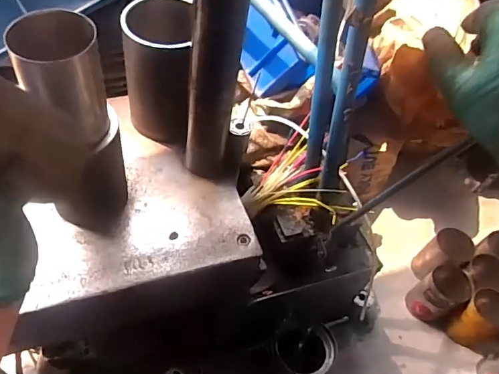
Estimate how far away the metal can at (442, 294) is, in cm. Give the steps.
Edges: (411, 315), (466, 273)
Real size ~ 16.2 cm
Size in the image = sqrt((466 - 411)**2 + (315 - 273)**2) = 69 px
Focal length ~ 440 px
Depth = focal length * real size / size in the image = 440 * 16.2 / 69 = 103.3 cm
